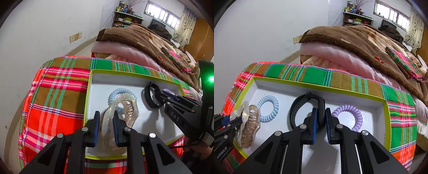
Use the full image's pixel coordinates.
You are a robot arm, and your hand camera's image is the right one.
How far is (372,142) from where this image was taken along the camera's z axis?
0.051 metres

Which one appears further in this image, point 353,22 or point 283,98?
point 353,22

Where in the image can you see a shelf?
[357,18]

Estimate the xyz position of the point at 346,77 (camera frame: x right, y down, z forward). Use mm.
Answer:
(56, -28, 171)

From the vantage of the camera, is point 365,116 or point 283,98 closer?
point 365,116

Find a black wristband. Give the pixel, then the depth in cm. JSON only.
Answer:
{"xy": [296, 107], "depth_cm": 12.6}

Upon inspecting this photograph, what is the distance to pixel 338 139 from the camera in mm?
64

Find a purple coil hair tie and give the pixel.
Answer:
[349, 117]

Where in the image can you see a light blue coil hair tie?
(269, 108)

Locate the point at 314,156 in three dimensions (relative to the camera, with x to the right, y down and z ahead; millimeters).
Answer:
(-8, 96, 89)

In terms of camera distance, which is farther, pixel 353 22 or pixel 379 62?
pixel 353 22

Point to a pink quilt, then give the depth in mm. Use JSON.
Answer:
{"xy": [341, 57], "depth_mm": 278}

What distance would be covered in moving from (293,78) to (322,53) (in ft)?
0.612

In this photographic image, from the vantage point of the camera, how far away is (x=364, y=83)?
16.3 cm

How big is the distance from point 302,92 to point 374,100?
0.125m

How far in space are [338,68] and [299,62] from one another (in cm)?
83.4

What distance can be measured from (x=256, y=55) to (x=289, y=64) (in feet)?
2.375

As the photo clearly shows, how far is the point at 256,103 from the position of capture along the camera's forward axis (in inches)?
5.40

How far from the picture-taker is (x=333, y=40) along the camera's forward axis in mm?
273

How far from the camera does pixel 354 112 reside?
125 millimetres

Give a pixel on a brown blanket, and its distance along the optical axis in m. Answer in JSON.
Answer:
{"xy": [361, 39], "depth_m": 0.321}

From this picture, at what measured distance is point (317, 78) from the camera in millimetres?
169

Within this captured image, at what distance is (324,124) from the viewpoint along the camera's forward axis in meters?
0.108
